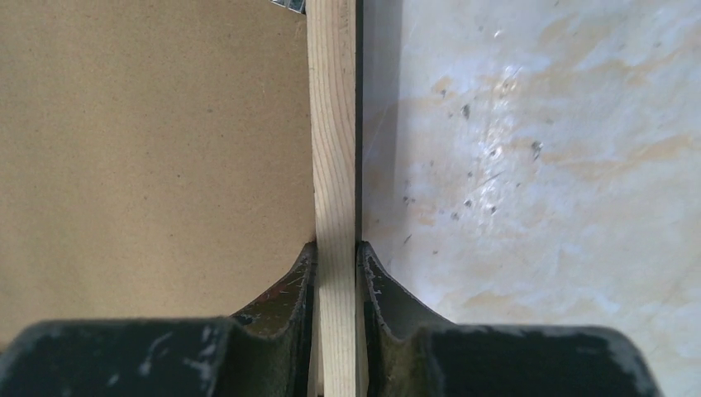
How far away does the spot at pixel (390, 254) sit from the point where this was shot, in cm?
Approximately 15.8 centimetres.
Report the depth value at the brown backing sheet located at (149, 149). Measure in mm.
145 millimetres, roughly.
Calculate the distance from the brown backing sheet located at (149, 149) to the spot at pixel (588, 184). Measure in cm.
Roughly 17.3 centimetres in a straight line.
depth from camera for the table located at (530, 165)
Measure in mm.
Roughly 135 millimetres from the viewpoint.
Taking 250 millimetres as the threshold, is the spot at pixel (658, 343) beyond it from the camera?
no
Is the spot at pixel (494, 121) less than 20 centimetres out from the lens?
yes
